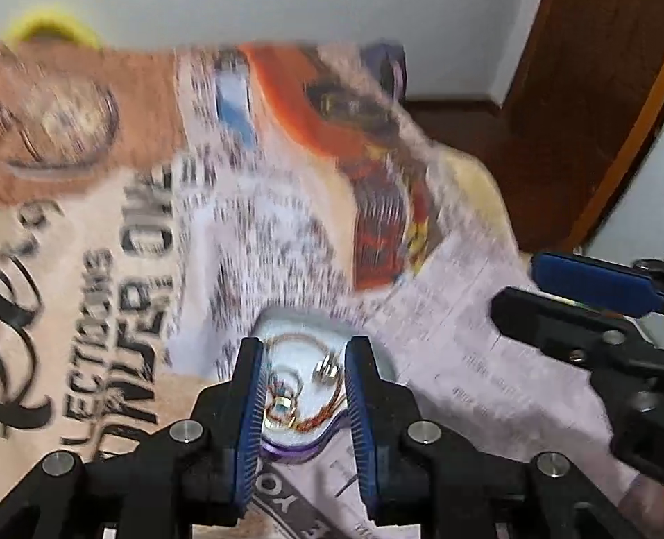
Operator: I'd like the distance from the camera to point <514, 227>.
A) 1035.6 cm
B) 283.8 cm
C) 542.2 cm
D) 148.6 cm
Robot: D
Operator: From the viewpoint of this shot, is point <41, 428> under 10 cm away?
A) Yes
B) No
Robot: B
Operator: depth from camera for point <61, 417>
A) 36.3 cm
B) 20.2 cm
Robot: B
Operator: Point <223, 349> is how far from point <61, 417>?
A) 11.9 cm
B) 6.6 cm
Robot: A
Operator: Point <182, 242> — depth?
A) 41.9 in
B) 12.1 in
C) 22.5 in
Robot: B
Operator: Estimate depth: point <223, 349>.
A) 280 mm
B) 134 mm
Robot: A
